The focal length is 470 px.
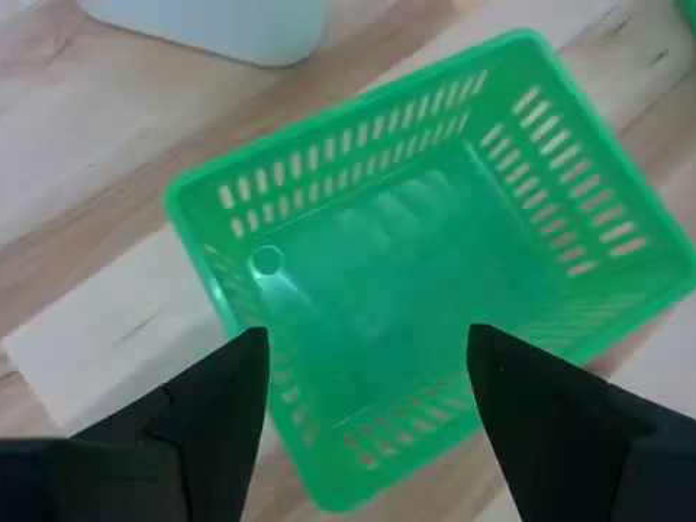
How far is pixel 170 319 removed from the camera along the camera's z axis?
0.189m

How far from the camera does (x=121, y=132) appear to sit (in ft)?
0.677

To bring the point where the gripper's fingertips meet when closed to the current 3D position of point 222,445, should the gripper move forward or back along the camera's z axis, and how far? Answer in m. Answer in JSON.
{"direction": "back", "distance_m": 0.037}

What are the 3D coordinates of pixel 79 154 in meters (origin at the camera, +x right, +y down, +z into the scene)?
(-0.119, -0.047, 0.201)

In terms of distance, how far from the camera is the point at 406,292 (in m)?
0.205

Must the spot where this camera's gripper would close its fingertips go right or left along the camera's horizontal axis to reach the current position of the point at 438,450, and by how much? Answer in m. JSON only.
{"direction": "right", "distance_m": 0.021}

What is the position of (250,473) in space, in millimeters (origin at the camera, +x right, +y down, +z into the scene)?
(-19, 41, 89)

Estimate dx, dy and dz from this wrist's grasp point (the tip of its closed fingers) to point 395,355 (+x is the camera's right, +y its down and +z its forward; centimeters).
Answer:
(1.5, 1.9, 8.8)

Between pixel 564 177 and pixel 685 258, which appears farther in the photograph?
pixel 564 177

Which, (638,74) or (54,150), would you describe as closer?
(54,150)

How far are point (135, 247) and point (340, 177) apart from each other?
0.091 meters

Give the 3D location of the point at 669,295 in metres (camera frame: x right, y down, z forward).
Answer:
(0.108, 0.012, 0.163)

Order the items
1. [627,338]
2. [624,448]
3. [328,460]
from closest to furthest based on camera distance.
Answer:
1. [624,448]
2. [328,460]
3. [627,338]

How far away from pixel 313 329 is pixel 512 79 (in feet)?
0.424

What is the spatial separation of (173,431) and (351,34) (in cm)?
22.6

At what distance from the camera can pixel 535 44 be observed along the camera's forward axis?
7.06 inches

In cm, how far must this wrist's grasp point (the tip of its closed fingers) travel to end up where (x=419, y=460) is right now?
4.5

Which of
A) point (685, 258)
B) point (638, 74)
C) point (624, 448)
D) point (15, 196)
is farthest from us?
point (638, 74)

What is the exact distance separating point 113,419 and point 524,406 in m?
0.066

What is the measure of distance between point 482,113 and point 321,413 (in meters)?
0.146

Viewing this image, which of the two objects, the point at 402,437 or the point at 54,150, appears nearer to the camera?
the point at 402,437

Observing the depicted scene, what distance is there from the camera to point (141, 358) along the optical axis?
0.601ft

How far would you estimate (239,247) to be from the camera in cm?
19.6

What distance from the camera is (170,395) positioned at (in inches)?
2.76

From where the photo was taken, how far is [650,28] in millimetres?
266

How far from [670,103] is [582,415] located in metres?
0.255

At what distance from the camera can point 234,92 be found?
220 mm
